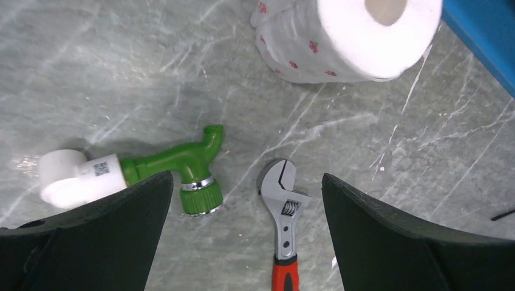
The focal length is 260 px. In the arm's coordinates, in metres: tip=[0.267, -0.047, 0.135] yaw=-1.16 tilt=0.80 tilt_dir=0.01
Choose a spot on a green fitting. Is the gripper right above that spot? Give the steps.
Green fitting: pixel (186, 160)
Spot straight below the gripper: (208, 148)
Error right in the picture ≈ -0.021 m
Error up in the picture ≈ -0.010 m
Picture right, in the arm's axes = (cos(yaw), sin(yaw)) = (cos(-1.16), sin(-1.16)) = (0.399, -0.917)
Picture up, in the arm's axes = (-sin(yaw), cos(yaw)) = (0.917, 0.399)
Move = error right × picture right + error up × picture up = -0.021 × (0.399, -0.917) + (-0.010) × (0.917, 0.399) = (-0.018, 0.015) m
Target = tip + move = (0.267, -0.047) + (-0.018, 0.015) = (0.249, -0.032) m
Distance to move = √((-0.018)² + 0.015²) = 0.023 m
Lined up (within 0.02 m)? 0.023 ≥ 0.02, so no
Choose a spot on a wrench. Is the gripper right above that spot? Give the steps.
Wrench: pixel (286, 202)
Spot straight below the gripper: (208, 148)
Error right in the picture ≈ 0.090 m
Error up in the picture ≈ -0.069 m
Picture right, in the arm's axes = (cos(yaw), sin(yaw)) = (cos(-1.16), sin(-1.16)) = (0.399, -0.917)
Picture up, in the arm's axes = (-sin(yaw), cos(yaw)) = (0.917, 0.399)
Move = error right × picture right + error up × picture up = 0.090 × (0.399, -0.917) + (-0.069) × (0.917, 0.399) = (-0.027, -0.110) m
Target = tip + move = (0.267, -0.047) + (-0.027, -0.110) = (0.240, -0.157) m
Distance to move = √((-0.027)² + (-0.110)²) = 0.113 m
Lined up (within 0.02 m)? 0.113 ≥ 0.02, so no
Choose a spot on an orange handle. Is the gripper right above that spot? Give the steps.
Orange handle: pixel (285, 276)
Spot straight below the gripper: (208, 148)
Error right in the picture ≈ 0.092 m
Error up in the picture ≈ -0.163 m
Picture right, in the arm's axes = (cos(yaw), sin(yaw)) = (cos(-1.16), sin(-1.16)) = (0.399, -0.917)
Picture up, in the arm's axes = (-sin(yaw), cos(yaw)) = (0.917, 0.399)
Move = error right × picture right + error up × picture up = 0.092 × (0.399, -0.917) + (-0.163) × (0.917, 0.399) = (-0.113, -0.149) m
Target = tip + move = (0.267, -0.047) + (-0.113, -0.149) = (0.154, -0.196) m
Distance to move = √((-0.113)² + (-0.149)²) = 0.187 m
Lined up (within 0.02 m)? 0.187 ≥ 0.02, so no
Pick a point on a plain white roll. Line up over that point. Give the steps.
Plain white roll: pixel (330, 40)
Spot straight below the gripper: (208, 148)
Error right in the picture ≈ 0.059 m
Error up in the picture ≈ 0.081 m
Picture right, in the arm's axes = (cos(yaw), sin(yaw)) = (cos(-1.16), sin(-1.16)) = (0.399, -0.917)
Picture up, in the arm's axes = (-sin(yaw), cos(yaw)) = (0.917, 0.399)
Move = error right × picture right + error up × picture up = 0.059 × (0.399, -0.917) + 0.081 × (0.917, 0.399) = (0.098, -0.022) m
Target = tip + move = (0.267, -0.047) + (0.098, -0.022) = (0.365, -0.069) m
Distance to move = √(0.098² + (-0.022)²) = 0.100 m
Already lined up (within 0.02 m)? 0.100 ≥ 0.02, so no
